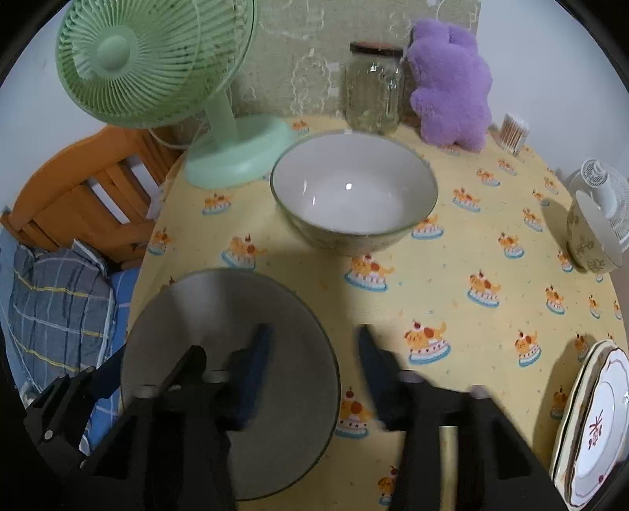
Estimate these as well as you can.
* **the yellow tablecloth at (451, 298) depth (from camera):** 7.2 inches
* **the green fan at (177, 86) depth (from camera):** 5.1 inches
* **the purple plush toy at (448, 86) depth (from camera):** 8.7 inches
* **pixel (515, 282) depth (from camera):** 7.2 inches
